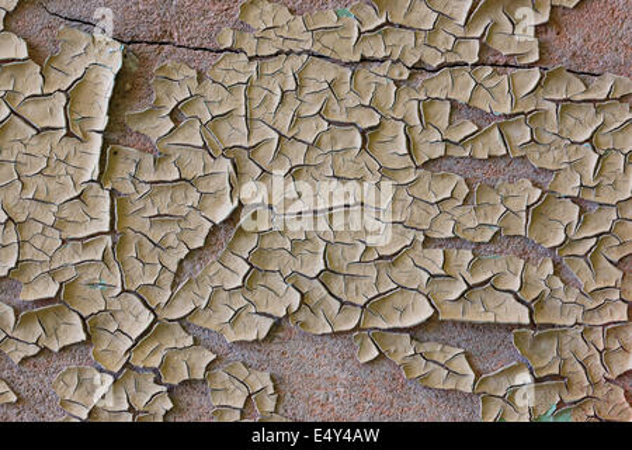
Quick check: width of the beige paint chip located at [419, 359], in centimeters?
2.0 cm
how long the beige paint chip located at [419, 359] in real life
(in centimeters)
6.5 cm
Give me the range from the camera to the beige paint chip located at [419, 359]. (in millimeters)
473 mm
